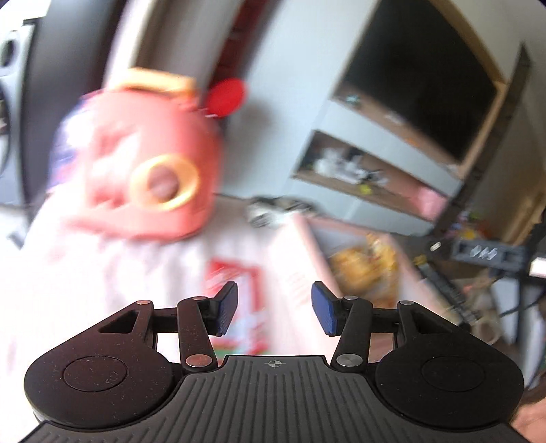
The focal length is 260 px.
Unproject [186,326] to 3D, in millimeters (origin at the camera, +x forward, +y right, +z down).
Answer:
(77, -29, 34)

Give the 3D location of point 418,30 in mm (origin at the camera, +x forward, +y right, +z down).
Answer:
(1118, 962, -1304)

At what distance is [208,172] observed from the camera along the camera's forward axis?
0.283 m

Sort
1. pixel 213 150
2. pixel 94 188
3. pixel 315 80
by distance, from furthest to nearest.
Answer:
pixel 315 80 > pixel 213 150 > pixel 94 188

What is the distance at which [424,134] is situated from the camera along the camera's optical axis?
1693mm

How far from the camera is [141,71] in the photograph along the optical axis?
0.203m

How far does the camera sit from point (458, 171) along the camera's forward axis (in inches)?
78.78

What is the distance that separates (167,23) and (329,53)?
829 millimetres

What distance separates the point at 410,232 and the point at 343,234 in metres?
2.186

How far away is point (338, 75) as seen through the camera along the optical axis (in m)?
1.203

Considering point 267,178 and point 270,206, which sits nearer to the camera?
point 270,206

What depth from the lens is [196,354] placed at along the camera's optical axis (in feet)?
0.202

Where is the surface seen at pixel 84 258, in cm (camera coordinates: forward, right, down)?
(21.6, -20.2, 3.5)

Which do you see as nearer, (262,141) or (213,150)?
(213,150)

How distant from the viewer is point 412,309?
0.085 m

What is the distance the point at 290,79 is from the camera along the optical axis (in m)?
1.177

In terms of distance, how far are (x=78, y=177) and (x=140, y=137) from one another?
80mm

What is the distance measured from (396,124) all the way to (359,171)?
51.0 cm

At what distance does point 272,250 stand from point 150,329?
0.289 metres

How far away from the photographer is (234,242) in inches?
13.69

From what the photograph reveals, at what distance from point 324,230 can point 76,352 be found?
347mm

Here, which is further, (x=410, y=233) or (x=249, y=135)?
(x=410, y=233)

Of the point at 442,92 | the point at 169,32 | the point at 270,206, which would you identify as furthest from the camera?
the point at 442,92
